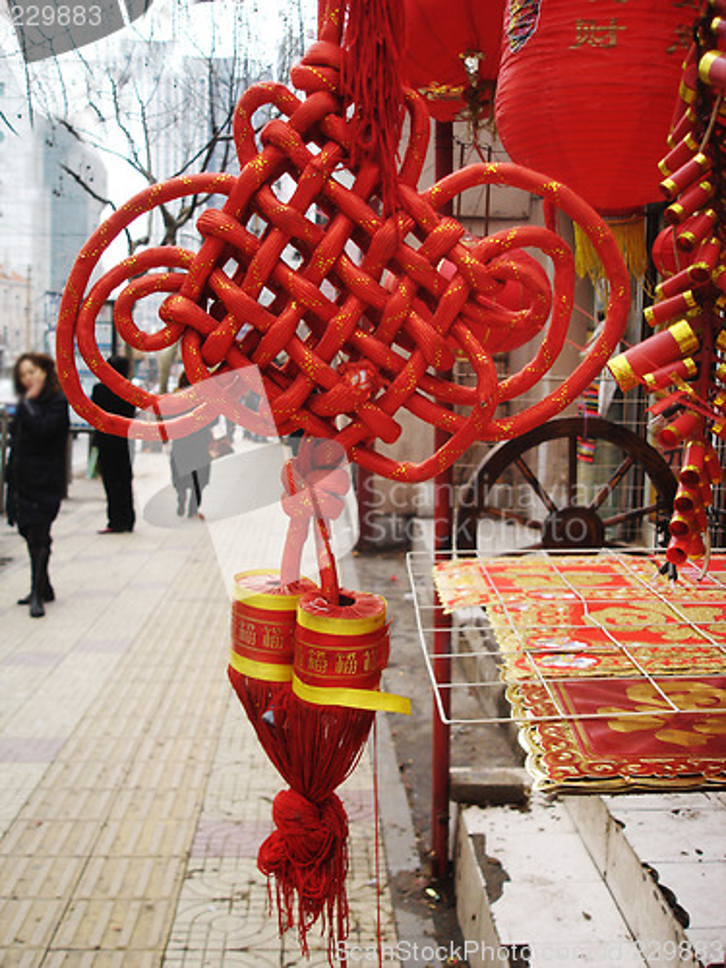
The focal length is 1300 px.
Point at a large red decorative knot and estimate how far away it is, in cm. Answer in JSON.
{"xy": [345, 289], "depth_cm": 107.7}
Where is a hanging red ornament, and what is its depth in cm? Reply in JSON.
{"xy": [264, 651], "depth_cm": 112.4}
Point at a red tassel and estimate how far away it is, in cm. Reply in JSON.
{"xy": [308, 864], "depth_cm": 112.6}
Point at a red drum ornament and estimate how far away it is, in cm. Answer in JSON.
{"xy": [324, 754], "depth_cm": 110.6}
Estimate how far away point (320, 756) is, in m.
1.107
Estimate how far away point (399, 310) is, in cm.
105.1
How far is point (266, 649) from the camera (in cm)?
112.4
